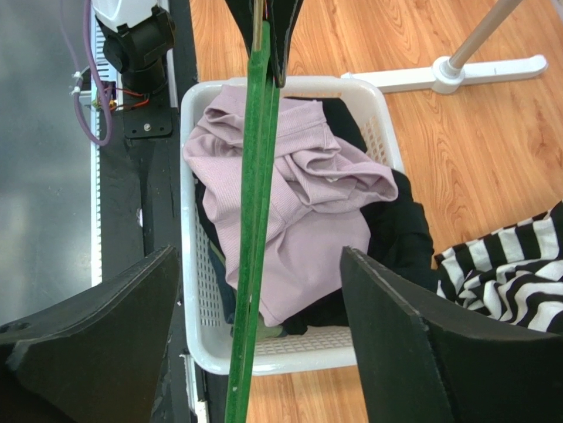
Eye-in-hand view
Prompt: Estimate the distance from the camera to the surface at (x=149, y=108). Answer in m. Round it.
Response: 0.56

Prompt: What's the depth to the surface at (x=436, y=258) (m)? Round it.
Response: 0.55

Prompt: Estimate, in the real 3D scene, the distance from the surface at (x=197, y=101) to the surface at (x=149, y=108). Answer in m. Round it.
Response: 0.13

